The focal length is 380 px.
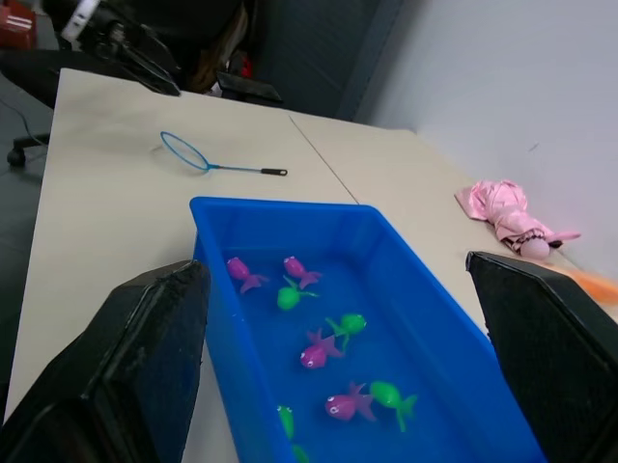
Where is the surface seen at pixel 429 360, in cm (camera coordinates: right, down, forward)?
(9.9, 10.8, 30.8)

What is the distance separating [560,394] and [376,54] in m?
1.002

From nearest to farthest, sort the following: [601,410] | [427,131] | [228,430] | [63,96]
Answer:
[601,410] < [228,430] < [63,96] < [427,131]

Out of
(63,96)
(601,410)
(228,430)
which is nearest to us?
(601,410)

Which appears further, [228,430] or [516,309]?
[228,430]

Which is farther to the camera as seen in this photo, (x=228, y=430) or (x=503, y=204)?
(x=503, y=204)

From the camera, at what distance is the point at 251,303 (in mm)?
311

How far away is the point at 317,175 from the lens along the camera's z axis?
579 millimetres

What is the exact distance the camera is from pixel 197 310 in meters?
0.088

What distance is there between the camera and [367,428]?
0.257 meters

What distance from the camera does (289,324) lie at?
1.014ft

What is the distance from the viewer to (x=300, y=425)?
245 millimetres

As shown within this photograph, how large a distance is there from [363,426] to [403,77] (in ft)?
2.897

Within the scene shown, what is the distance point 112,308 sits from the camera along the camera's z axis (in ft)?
0.222

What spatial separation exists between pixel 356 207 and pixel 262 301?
12.9cm

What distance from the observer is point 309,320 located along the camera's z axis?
1.047 feet

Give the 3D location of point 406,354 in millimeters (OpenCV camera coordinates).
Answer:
(84, 108, 324)

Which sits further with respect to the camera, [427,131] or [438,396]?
[427,131]

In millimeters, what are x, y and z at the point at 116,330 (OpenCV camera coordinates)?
(-32, 17, 61)

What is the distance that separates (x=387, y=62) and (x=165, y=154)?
0.724 m

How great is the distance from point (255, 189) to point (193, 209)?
0.644 ft

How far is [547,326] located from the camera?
0.069 metres
